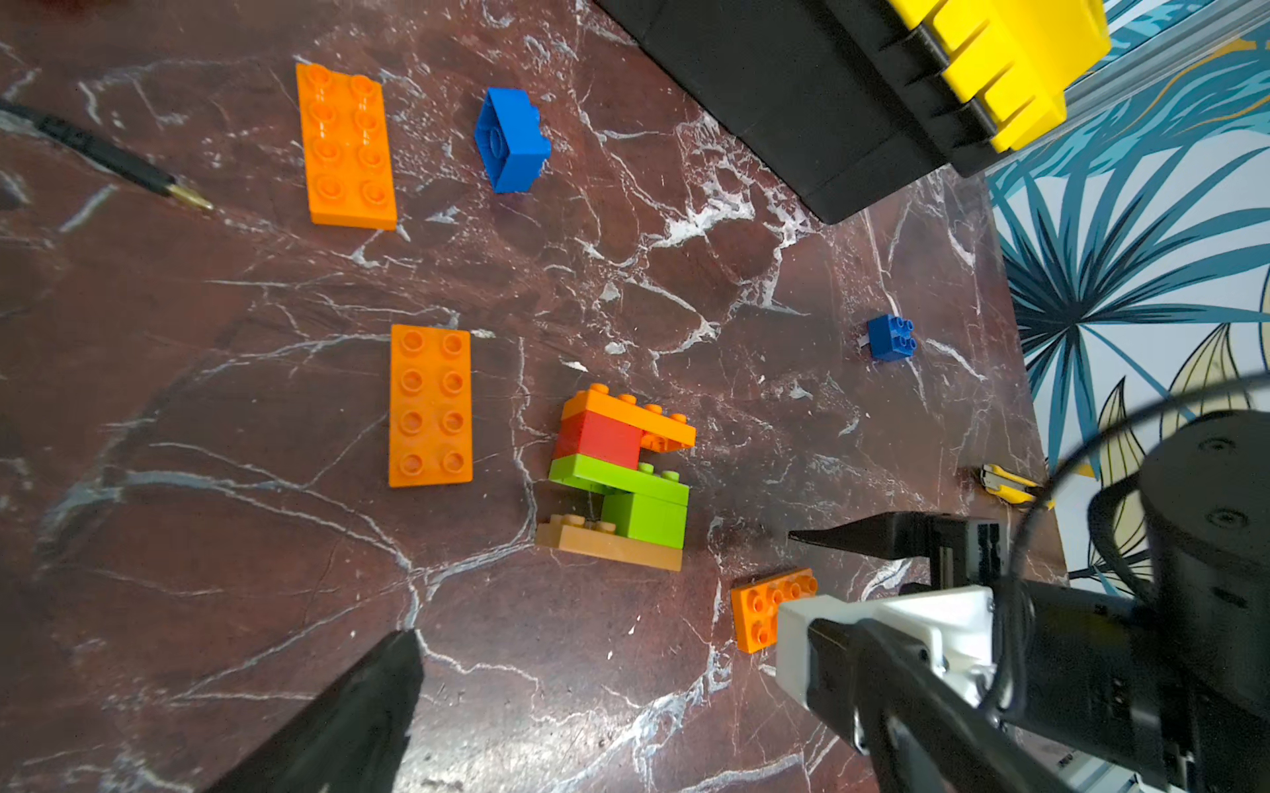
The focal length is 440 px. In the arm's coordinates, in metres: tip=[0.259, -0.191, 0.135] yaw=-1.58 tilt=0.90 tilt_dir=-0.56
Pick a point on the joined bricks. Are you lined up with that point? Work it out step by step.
Joined bricks: pixel (623, 480)
Going straight down, the gripper lands at: (477, 582)
Offset right in the picture ≈ 0.054 m
Offset up in the picture ≈ 0.041 m
Picture right, in the arm's axes = (cos(yaw), sin(yaw)) = (cos(-1.58), sin(-1.58)) = (-0.009, -1.000)
Picture up, in the arm's axes = (-sin(yaw), cos(yaw)) = (1.000, -0.009)
Move = offset right · picture right + offset up · picture up = 0.054 · (-0.009, -1.000) + 0.041 · (1.000, -0.009) = (0.041, -0.054) m
Goal = tip + move = (0.259, -0.191) + (0.041, -0.054) = (0.300, -0.245) m
Distance to move = √(0.041² + (-0.054)²) = 0.068 m
Lined up (within 0.02 m)? 0.068 ≥ 0.02, so no
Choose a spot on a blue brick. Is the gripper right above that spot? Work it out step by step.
Blue brick: pixel (510, 140)
Going straight down, the gripper lands at: (477, 582)
Offset right in the picture ≈ -0.010 m (measured parallel to the ground, though from here the point appears right of the landing spot)
Offset up in the picture ≈ 0.188 m
Picture right, in the arm's axes = (cos(yaw), sin(yaw)) = (cos(-1.58), sin(-1.58)) = (-0.009, -1.000)
Picture up, in the arm's axes = (-sin(yaw), cos(yaw)) = (1.000, -0.009)
Move = offset right · picture right + offset up · picture up = -0.010 · (-0.009, -1.000) + 0.188 · (1.000, -0.009) = (0.188, 0.008) m
Goal = tip + move = (0.259, -0.191) + (0.188, 0.008) = (0.447, -0.183) m
Distance to move = √(0.188² + 0.008²) = 0.188 m
Lined up (within 0.02 m)? 0.188 ≥ 0.02, so no
